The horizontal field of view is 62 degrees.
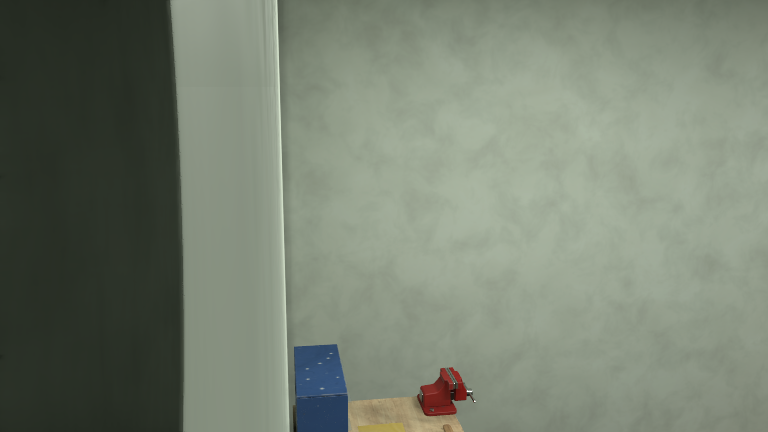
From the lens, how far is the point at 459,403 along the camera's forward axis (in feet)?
10.251

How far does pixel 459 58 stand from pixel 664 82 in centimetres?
98.1

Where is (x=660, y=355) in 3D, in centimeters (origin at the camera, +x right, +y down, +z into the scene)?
(139.3, 70.3, 324.8)

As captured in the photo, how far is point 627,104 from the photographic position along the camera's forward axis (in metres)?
2.963

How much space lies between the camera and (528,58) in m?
2.849

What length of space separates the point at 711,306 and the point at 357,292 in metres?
1.795

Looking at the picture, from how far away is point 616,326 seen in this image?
10.423 feet

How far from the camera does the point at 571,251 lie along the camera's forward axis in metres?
3.061

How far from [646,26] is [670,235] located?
0.996m

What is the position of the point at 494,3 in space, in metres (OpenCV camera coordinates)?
(0.476, -0.916, 2.780)

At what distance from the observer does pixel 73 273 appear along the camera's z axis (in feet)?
1.038

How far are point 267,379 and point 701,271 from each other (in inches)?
137.52

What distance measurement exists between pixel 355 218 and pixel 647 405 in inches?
71.15

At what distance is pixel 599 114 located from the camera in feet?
9.682

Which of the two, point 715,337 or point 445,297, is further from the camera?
point 715,337

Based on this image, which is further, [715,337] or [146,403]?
[715,337]

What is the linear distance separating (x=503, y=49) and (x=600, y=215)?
2.988 ft

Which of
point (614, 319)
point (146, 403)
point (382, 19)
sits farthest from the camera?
point (614, 319)

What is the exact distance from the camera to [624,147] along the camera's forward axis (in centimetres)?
300.1

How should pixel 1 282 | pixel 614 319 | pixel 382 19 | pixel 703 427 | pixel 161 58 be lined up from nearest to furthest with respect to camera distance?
pixel 1 282 < pixel 161 58 < pixel 382 19 < pixel 614 319 < pixel 703 427

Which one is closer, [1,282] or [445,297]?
[1,282]

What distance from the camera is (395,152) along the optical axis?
283.8cm

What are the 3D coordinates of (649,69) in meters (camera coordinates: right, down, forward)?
(1.213, -0.670, 2.947)
